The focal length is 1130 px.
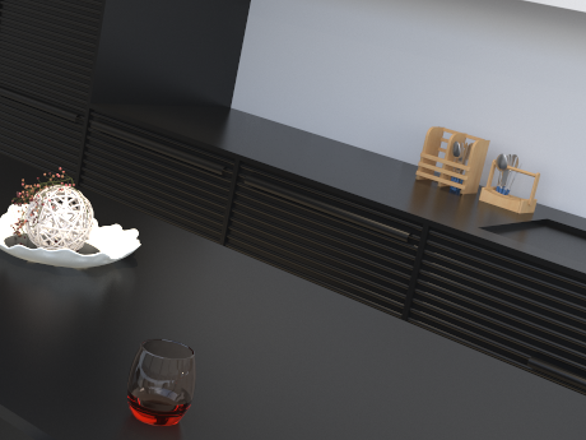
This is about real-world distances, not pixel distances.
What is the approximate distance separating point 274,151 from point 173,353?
7.96 ft

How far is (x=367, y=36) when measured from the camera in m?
4.44

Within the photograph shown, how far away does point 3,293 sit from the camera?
1.97 meters

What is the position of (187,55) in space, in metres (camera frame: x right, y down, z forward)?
(-0.43, -0.66, 4.57)

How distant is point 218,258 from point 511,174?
166 cm

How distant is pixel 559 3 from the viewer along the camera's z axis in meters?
3.60

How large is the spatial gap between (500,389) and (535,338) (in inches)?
47.4

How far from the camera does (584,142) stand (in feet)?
12.9

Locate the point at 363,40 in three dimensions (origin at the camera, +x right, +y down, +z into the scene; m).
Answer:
(0.27, -0.70, 4.45)

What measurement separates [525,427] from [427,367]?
25 cm

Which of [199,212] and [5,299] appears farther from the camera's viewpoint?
[199,212]

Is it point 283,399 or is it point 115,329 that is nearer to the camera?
point 283,399

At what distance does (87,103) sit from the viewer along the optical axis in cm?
424

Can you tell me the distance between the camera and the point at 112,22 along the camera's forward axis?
4.20 metres

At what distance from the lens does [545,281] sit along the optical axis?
3.17m

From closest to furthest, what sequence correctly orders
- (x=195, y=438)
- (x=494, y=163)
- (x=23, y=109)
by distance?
(x=195, y=438), (x=494, y=163), (x=23, y=109)

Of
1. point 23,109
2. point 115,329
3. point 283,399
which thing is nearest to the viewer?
point 283,399

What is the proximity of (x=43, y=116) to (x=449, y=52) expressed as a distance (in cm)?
158

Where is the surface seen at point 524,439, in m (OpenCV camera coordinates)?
(0.37, 0.35, 1.82)

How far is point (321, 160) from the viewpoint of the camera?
4020 millimetres

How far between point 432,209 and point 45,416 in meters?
2.17

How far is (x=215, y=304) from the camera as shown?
7.12 feet

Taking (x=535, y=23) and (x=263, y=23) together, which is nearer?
(x=535, y=23)
